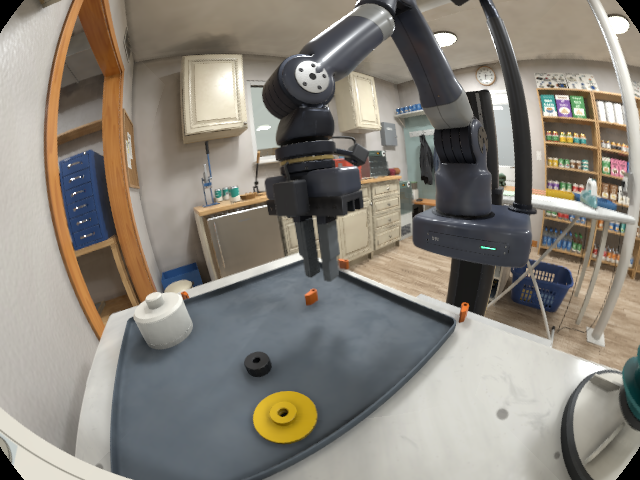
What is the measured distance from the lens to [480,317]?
270 millimetres

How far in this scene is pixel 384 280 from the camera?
6.848ft

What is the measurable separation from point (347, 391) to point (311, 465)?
0.081 meters

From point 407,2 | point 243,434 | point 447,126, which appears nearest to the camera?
point 243,434

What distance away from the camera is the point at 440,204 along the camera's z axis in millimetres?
471

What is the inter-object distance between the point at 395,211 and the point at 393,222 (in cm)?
13.5

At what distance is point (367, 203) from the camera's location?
2.337m

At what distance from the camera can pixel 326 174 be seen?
216 mm

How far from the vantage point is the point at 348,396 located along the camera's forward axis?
0.583 ft

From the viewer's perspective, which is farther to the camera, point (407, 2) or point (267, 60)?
point (267, 60)

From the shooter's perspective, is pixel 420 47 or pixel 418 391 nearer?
pixel 418 391

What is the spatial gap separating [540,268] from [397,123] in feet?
9.870

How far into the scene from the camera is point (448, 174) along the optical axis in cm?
44.8

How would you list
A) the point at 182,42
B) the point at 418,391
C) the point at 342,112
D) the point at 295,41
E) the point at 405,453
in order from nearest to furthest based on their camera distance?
the point at 405,453 < the point at 418,391 < the point at 182,42 < the point at 295,41 < the point at 342,112

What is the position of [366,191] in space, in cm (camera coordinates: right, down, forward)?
(47.9, -50.0, 230.0)

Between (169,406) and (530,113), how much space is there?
362.7 centimetres

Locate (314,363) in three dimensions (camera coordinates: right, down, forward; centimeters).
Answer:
(-0.6, 13.4, 22.5)

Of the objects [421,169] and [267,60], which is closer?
[267,60]

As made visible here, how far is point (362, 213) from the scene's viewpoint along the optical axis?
7.610ft

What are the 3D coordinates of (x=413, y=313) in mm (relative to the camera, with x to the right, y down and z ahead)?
(127, 100, 284)

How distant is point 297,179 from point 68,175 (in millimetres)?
1740

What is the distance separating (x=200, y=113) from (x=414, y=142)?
314.7 centimetres

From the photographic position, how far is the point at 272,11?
1.170 metres
